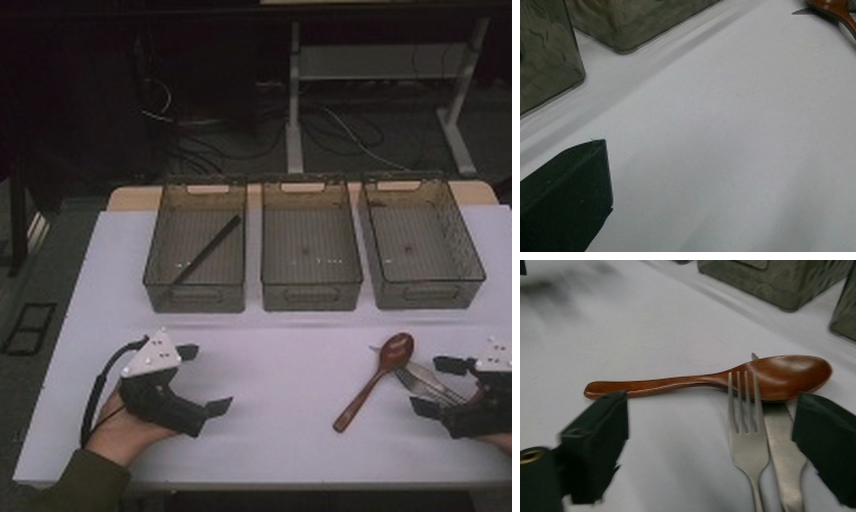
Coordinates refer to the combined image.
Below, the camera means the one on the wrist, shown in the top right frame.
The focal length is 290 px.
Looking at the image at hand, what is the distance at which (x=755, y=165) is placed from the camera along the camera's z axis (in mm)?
164

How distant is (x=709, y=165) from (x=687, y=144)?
20 millimetres

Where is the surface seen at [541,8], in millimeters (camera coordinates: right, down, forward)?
(-76, -61, 163)

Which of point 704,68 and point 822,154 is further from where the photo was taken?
point 704,68

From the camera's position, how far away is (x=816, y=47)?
24.6 cm

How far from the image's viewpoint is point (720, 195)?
15.2 centimetres

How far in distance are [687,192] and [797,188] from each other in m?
0.061

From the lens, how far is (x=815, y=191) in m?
0.153

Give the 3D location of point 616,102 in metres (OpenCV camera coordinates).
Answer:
(-0.046, -0.016, 0.197)

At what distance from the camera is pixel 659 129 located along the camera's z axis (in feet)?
0.595

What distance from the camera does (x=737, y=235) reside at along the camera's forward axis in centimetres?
13.7

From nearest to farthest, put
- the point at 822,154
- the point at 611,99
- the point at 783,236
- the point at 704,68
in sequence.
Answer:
the point at 783,236
the point at 822,154
the point at 611,99
the point at 704,68

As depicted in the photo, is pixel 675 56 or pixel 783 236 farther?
pixel 675 56

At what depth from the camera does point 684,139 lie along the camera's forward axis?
177mm

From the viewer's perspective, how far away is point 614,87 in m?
0.207

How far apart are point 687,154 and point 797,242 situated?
76 millimetres

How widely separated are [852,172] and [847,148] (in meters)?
0.018

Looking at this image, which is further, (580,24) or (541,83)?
(580,24)

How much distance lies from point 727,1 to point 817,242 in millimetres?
245

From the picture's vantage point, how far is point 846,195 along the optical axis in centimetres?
15.1

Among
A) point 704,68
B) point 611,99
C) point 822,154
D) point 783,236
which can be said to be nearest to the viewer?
point 783,236

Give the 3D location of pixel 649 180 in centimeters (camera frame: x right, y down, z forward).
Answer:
(-2.0, 2.9, 15.8)

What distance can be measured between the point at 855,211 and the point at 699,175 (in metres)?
0.087
